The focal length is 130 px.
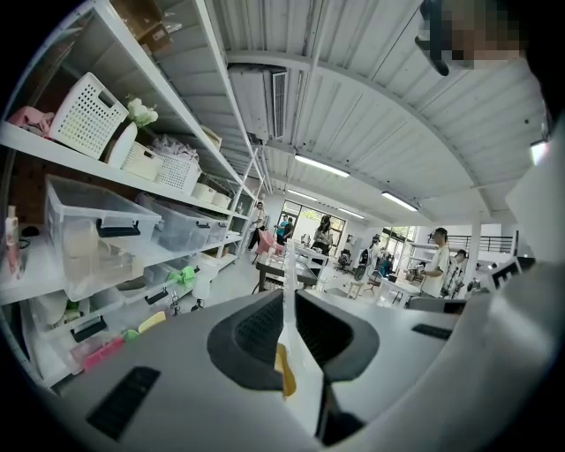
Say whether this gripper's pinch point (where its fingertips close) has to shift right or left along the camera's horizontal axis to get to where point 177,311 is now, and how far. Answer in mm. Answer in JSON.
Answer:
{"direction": "left", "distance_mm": 782}

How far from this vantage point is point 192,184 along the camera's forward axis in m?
0.858

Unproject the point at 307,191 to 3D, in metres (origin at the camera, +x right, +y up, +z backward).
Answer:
(0.833, 1.257, -4.689)

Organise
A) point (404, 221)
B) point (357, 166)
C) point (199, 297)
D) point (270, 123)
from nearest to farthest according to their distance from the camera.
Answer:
point (199, 297) < point (270, 123) < point (357, 166) < point (404, 221)

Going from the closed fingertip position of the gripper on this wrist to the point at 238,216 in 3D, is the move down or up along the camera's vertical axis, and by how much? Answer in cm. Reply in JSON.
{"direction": "up", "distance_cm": 19.6}

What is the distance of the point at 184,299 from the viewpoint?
1.047 metres

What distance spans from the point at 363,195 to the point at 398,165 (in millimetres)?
1926

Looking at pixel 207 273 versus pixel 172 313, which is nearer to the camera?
pixel 172 313

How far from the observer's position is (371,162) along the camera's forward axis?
7.714 feet

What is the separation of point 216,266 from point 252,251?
2948 millimetres

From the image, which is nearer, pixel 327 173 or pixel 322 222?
pixel 322 222

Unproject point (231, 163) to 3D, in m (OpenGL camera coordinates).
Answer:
(-0.994, 1.166, -2.264)

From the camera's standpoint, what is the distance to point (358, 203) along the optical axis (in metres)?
4.640

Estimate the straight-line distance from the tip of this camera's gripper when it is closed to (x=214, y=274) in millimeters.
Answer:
1605

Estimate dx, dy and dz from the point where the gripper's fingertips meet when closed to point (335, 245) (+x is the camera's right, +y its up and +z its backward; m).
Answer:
(1.936, -0.715, -4.712)

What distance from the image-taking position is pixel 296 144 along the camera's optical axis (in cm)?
232.7

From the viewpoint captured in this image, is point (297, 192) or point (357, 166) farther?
point (297, 192)

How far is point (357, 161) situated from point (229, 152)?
252.0 cm

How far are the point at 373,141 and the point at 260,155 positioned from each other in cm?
238.3

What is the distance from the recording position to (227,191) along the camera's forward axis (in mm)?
2405

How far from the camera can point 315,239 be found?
2.938 metres

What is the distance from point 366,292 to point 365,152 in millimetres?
3625

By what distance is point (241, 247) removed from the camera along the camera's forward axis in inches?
112.63

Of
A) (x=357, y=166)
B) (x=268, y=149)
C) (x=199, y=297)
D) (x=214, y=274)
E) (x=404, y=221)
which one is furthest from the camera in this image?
(x=404, y=221)

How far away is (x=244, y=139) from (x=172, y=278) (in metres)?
1.468

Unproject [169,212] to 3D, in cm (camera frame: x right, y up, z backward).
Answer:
(-79.2, 9.2, -74.7)

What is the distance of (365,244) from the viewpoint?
4.716 metres
